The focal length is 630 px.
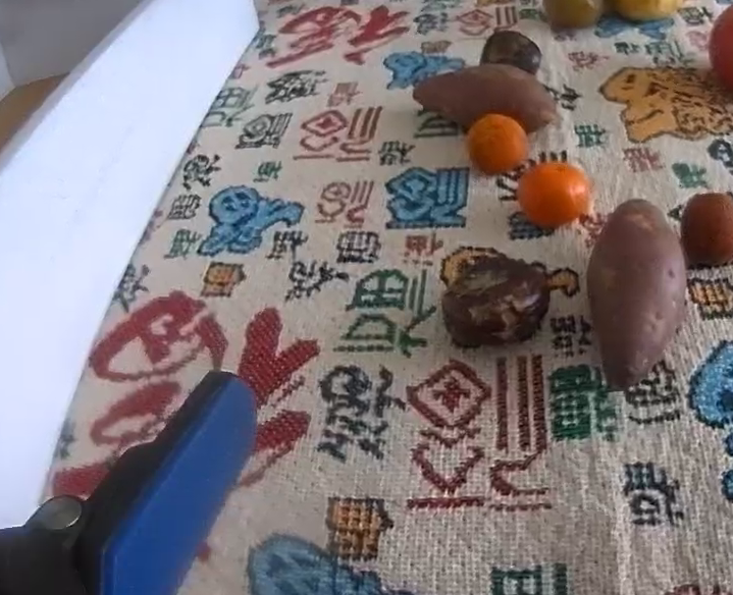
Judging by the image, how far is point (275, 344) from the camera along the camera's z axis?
0.879 ft

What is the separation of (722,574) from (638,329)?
0.088m

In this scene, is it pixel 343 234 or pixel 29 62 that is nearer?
pixel 343 234

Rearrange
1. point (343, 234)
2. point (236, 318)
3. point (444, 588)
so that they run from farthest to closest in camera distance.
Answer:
point (343, 234)
point (236, 318)
point (444, 588)

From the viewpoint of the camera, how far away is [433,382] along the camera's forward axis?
0.781 feet

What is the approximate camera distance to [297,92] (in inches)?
16.75

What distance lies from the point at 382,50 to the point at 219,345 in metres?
0.279

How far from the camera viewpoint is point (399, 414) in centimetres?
23.1

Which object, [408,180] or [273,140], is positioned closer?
[408,180]

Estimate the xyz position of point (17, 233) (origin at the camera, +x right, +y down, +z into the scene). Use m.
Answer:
(-0.149, -0.020, 0.237)

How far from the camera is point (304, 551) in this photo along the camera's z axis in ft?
0.663

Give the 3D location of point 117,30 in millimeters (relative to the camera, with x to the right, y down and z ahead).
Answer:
(-150, -143, 318)

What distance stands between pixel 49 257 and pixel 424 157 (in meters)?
0.203

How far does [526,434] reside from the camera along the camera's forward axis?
0.212 m

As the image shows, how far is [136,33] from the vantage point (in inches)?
12.82

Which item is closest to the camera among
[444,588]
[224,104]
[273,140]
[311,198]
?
[444,588]

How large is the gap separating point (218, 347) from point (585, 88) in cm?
26.7

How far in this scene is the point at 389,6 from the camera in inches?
20.11

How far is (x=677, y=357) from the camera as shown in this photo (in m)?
0.216

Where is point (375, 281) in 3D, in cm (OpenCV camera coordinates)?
(0.4, -0.7, 28.1)

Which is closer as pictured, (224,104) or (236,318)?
(236,318)

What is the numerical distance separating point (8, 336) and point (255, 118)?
0.239 m

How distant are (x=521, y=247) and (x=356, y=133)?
144mm
